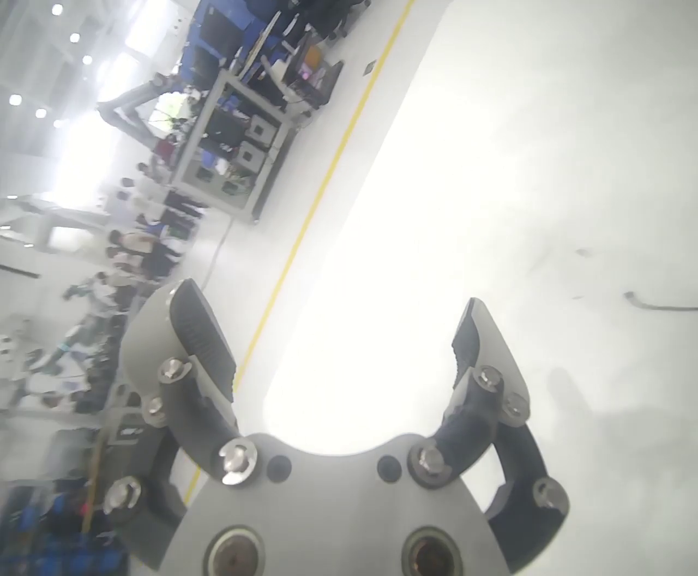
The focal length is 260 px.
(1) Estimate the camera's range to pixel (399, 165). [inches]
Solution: 18.4 in
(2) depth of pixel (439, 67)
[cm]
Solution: 46.2 cm
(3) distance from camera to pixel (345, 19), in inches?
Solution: 102.8 in
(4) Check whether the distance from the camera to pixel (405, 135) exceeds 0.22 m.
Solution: yes
